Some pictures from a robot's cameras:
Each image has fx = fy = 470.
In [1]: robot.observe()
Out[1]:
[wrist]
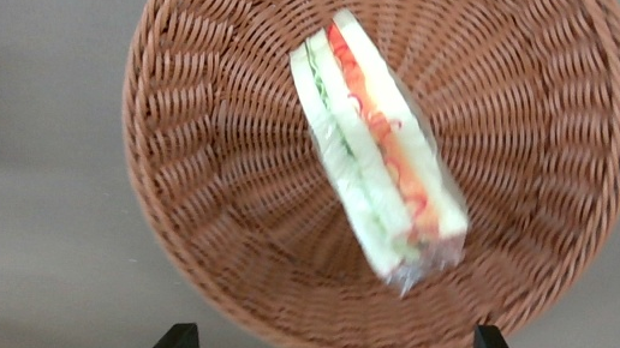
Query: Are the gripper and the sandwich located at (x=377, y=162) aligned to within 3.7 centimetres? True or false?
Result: False.
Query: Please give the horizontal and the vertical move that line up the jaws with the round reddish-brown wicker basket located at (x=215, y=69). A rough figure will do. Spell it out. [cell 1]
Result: Nine centimetres left / ten centimetres up.
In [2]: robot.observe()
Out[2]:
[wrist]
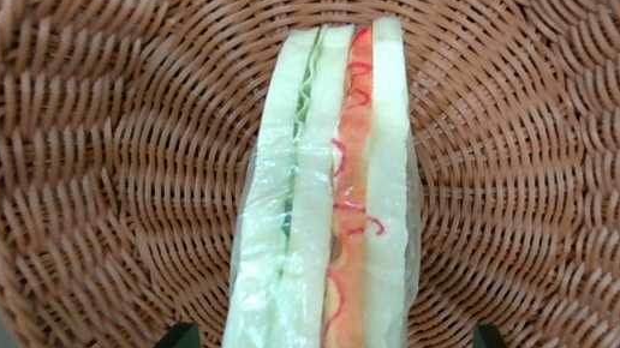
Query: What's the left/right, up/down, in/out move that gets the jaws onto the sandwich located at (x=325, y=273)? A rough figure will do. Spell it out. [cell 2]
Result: Zero centimetres left / three centimetres up / three centimetres back.
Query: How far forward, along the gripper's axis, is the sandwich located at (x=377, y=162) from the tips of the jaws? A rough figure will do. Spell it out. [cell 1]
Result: Six centimetres.
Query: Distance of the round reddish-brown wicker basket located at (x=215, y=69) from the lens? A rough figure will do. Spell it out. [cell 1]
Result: Twenty-nine centimetres.
